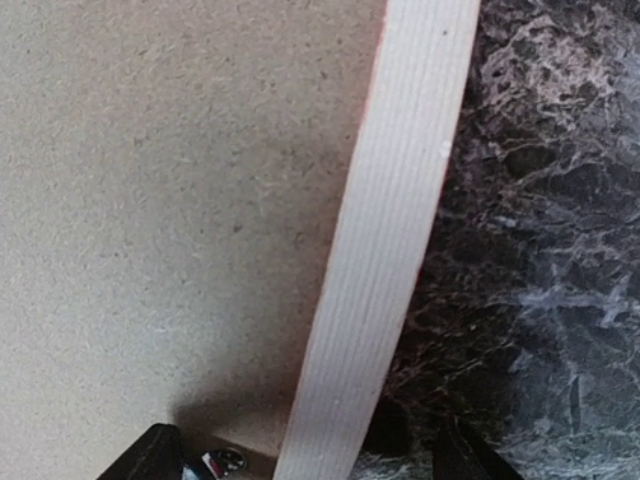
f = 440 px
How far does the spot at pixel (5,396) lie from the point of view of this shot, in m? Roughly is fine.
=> Roughly 0.13 meters.
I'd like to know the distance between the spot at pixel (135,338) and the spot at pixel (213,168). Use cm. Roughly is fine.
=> Best guess: 5 centimeters.
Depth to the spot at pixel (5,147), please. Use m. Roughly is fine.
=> 0.11 meters.
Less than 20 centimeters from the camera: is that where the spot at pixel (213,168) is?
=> yep
